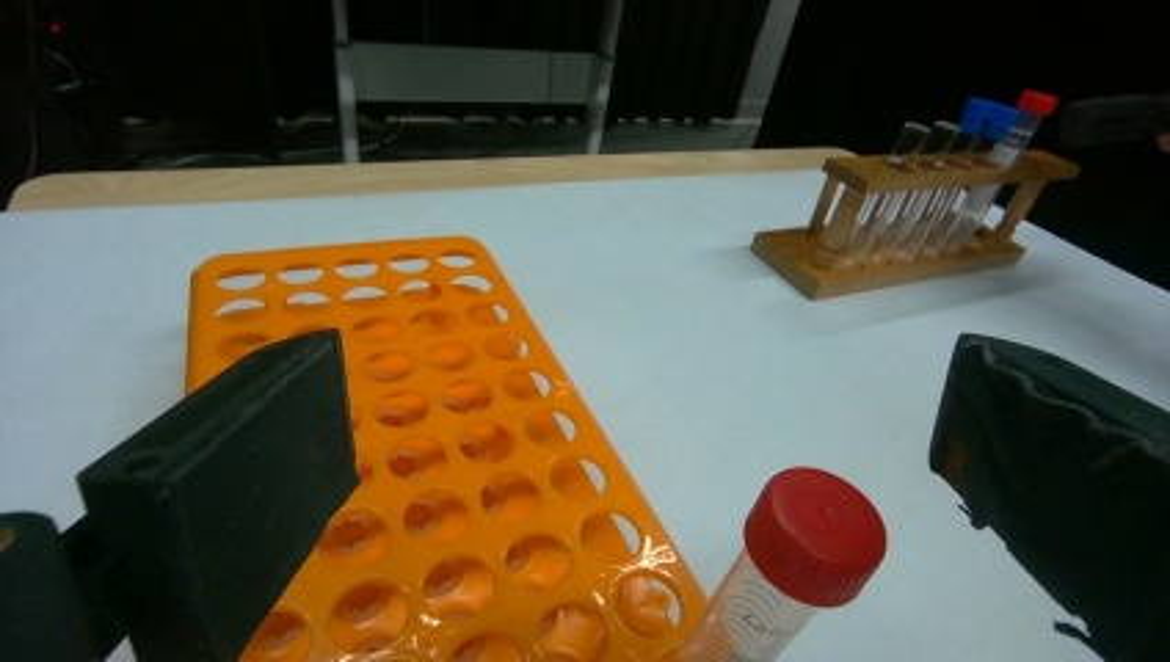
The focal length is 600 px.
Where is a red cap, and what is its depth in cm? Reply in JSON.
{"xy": [815, 530], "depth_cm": 9.5}
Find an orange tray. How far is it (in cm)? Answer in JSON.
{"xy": [492, 558], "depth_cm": 16.2}
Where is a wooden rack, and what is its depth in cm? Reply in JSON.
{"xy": [801, 252], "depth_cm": 41.8}
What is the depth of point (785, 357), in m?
0.342
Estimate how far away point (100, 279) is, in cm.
30.1
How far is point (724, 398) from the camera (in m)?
0.305
